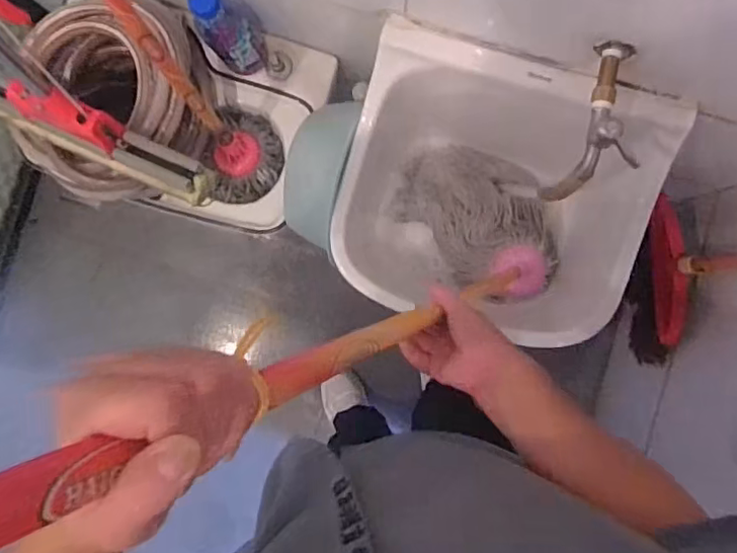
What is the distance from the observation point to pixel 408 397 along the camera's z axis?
1.26 meters

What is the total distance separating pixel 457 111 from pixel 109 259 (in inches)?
34.69

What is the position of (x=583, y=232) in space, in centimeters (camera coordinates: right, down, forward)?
(33.4, -6.9, 91.0)

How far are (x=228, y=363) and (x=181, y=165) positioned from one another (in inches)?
23.83

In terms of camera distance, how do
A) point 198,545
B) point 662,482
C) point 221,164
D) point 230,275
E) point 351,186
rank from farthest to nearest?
point 230,275
point 198,545
point 221,164
point 351,186
point 662,482

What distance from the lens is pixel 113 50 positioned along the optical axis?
1001 millimetres

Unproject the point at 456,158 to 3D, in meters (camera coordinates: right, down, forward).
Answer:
(0.150, -0.202, 1.003)

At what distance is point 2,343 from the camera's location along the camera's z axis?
138.0cm

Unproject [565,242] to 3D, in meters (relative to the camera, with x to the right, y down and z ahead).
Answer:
(0.330, -0.057, 0.983)

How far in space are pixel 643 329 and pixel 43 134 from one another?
1.03 meters

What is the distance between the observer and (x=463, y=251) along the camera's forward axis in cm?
101.9

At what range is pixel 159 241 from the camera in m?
1.35

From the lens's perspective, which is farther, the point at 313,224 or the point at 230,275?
the point at 230,275

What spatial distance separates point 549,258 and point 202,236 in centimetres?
75.1

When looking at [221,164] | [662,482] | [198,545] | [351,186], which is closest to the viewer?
[662,482]

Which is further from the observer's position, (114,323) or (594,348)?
(114,323)

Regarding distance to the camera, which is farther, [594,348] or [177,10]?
[594,348]

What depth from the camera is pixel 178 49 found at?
2.987ft

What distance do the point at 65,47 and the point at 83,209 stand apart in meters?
0.50

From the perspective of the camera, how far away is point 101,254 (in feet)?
4.54

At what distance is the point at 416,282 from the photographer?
3.352 feet

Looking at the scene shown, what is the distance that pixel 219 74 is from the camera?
95.4 centimetres

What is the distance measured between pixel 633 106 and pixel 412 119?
0.37m
